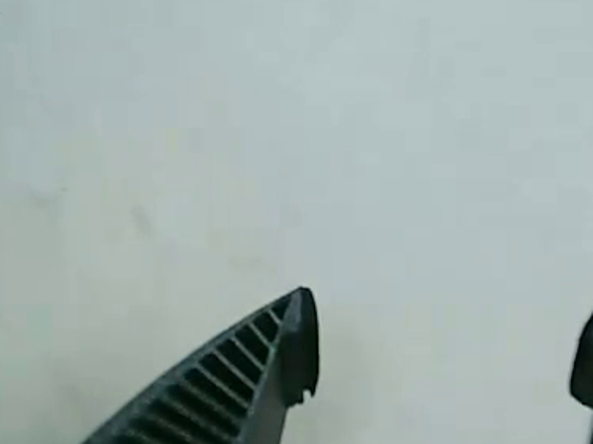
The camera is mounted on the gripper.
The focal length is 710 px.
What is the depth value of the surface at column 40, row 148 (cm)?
27.8 centimeters
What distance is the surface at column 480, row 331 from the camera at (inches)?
8.7 inches
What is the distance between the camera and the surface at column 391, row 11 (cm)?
29.2 centimeters
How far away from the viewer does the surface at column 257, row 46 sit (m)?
0.291 meters
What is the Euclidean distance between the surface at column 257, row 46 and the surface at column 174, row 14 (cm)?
4.0 centimeters
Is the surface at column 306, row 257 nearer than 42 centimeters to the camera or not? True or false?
true
